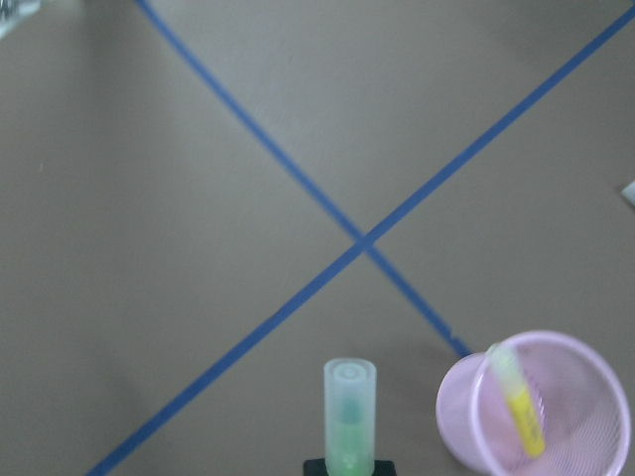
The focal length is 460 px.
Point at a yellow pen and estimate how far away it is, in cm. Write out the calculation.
Position in the image: (503, 361)
Opposite edges: (507, 404), (530, 395)
Apparent size = √((530 − 507)² + (404 − 395)²) = 25 px
Actual size ≈ 1.6 cm
Depth = focal length × actual size / apparent size = 460 × 1.6 / 25 = 29.4 cm
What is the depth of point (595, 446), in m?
0.298
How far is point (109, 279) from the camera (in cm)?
39.1
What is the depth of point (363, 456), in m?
0.189
